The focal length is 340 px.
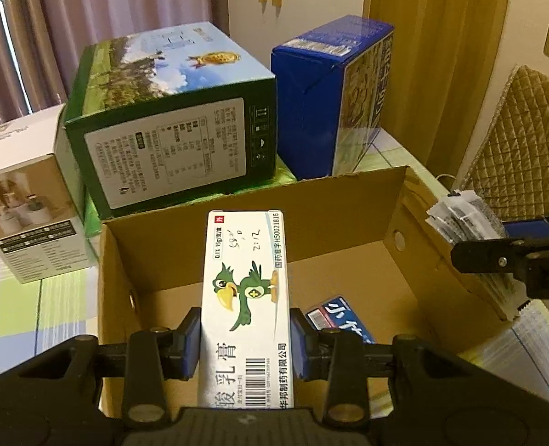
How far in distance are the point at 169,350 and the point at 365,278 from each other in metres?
0.357

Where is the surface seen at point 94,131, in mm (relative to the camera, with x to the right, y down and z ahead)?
(-158, -83, 267)

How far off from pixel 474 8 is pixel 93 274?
952 millimetres

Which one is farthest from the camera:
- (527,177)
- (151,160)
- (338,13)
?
(527,177)

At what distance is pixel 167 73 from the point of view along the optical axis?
1.017 ft

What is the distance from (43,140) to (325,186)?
1.014ft

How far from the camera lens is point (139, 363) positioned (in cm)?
7.6

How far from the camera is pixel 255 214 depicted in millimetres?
174

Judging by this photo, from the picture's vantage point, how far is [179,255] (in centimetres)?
35.9

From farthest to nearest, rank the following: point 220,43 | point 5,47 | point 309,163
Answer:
point 5,47 > point 309,163 > point 220,43

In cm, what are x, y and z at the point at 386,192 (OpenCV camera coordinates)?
(13.1, -3.6, 38.7)

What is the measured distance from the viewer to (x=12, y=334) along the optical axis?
1.077ft

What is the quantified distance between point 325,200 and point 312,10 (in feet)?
1.800

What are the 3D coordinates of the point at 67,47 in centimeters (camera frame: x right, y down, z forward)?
(-73.9, -65.4, 96.2)

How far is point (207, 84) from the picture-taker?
28.9 cm

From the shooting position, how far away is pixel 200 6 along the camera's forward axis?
1095 mm

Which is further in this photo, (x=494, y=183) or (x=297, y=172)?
(x=494, y=183)

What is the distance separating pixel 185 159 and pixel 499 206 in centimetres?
87.4

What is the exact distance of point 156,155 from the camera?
312mm

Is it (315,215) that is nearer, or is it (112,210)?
(112,210)

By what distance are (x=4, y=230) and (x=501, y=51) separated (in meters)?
1.153

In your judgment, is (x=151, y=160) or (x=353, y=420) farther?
(x=151, y=160)

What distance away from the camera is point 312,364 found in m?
0.100
